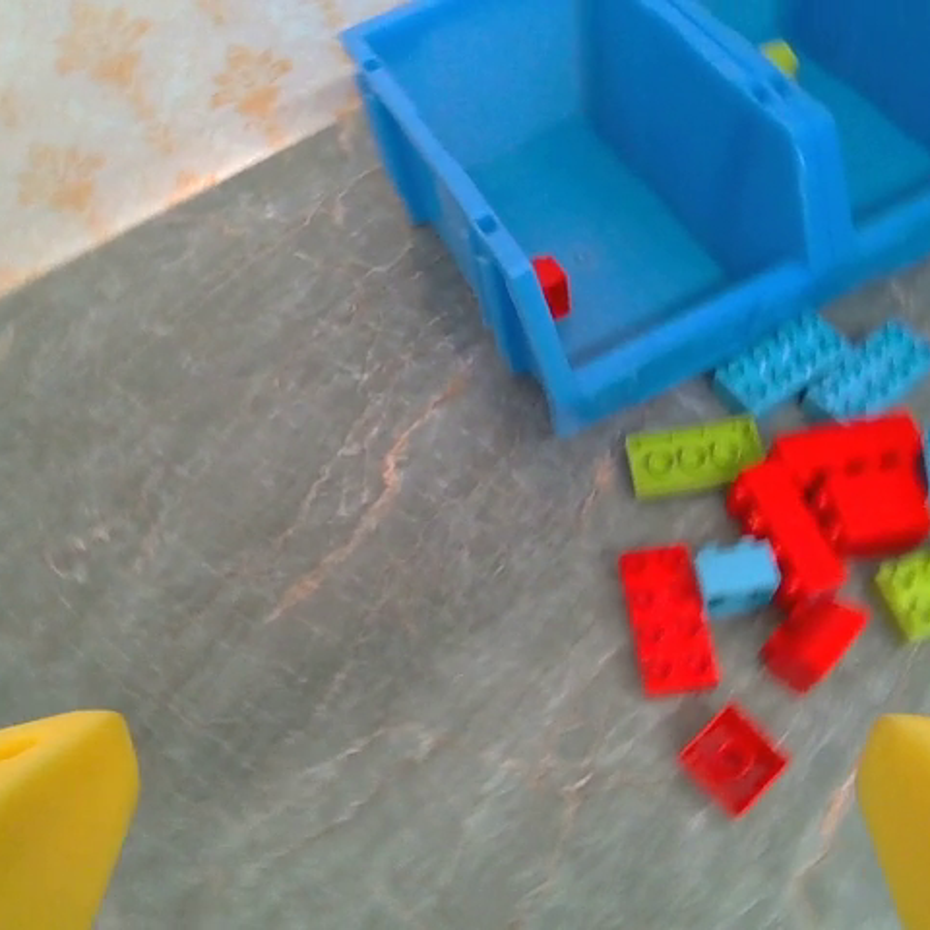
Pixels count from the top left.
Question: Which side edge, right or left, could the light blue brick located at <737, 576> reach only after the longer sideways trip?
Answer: left

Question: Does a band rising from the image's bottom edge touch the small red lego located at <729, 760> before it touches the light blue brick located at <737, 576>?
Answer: yes

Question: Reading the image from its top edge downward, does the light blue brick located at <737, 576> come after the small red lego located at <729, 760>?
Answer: no

